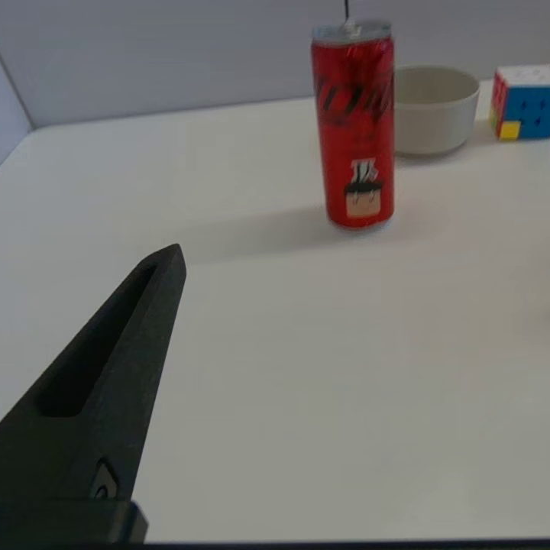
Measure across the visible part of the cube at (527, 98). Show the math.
Actual size ≈ 7.2 cm
Edge pixels: (527, 66), (527, 138)
Apparent size = 138 − 66 = 72 px
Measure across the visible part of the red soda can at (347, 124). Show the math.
Actual size ≈ 5.3 cm
Edge pixels: (318, 124), (393, 124)
Apparent size = 393 − 318 = 75 px
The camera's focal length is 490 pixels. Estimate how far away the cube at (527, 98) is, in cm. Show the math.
Depth = focal length × actual size ÷ apparent size = 490 × 7.2 ÷ 72 = 49.0 cm
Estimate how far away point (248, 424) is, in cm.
27.5
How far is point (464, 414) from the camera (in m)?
0.269
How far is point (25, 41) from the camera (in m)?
0.559
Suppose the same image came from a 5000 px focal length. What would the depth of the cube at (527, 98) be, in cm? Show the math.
Depth = focal length × actual size ÷ apparent size = 5000 × 7.2 ÷ 72 = 500.0 cm
